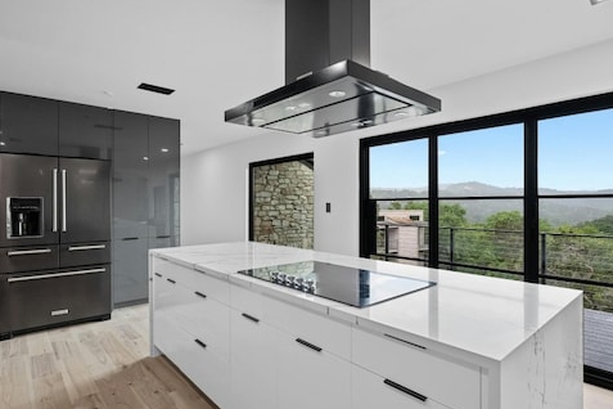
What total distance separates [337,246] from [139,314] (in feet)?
7.85

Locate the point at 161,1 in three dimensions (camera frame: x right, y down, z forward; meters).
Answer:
(-0.81, -1.14, 2.18)

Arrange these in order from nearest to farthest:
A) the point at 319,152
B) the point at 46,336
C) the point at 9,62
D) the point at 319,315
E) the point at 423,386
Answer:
the point at 423,386, the point at 319,315, the point at 9,62, the point at 46,336, the point at 319,152

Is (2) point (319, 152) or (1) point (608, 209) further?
(2) point (319, 152)

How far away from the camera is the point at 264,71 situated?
3.26 m

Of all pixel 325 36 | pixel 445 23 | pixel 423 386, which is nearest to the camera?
pixel 423 386

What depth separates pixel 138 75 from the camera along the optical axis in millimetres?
3403

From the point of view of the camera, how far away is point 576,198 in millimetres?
2728

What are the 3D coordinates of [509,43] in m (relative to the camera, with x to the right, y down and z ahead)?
(1.43, -1.14, 2.55)

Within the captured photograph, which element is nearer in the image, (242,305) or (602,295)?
(242,305)

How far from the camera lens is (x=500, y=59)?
2.84 metres

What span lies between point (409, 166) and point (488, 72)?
121 cm

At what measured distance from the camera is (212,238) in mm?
7439

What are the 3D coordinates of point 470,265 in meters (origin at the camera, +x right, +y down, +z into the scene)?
(1.54, 0.57, 3.40)

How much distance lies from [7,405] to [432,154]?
12.5ft

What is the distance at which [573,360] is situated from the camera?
1.46 meters

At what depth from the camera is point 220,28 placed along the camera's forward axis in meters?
2.50

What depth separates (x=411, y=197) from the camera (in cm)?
394

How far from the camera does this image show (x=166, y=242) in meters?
4.87

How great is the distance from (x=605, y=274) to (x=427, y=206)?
159cm

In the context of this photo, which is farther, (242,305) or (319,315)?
(242,305)

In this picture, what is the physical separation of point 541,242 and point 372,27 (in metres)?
2.12

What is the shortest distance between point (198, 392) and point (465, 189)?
2.79m
